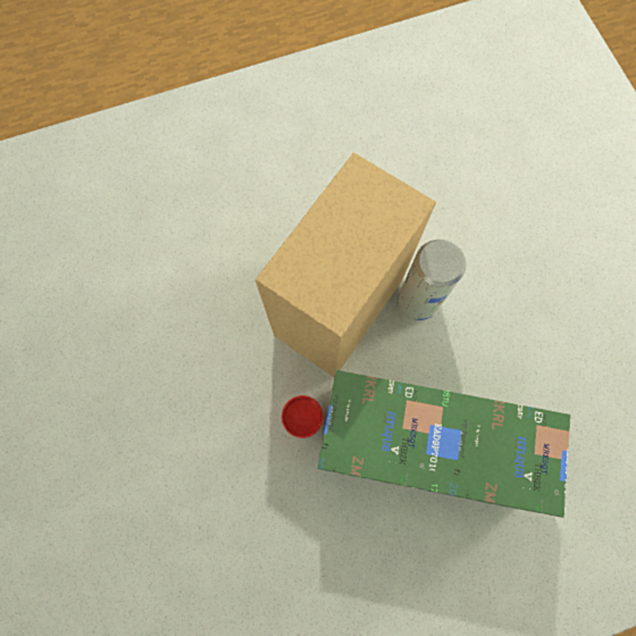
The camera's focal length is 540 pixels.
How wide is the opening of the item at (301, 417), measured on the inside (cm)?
4
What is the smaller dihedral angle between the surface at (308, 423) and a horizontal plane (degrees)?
0
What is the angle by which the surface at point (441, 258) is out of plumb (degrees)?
90
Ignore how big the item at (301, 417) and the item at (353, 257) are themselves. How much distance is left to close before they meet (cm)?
4
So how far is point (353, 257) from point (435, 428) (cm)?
18
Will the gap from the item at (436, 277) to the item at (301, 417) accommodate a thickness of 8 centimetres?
yes
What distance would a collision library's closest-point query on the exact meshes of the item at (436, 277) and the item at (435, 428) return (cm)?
10
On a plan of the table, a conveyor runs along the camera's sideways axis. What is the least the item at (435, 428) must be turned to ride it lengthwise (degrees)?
11
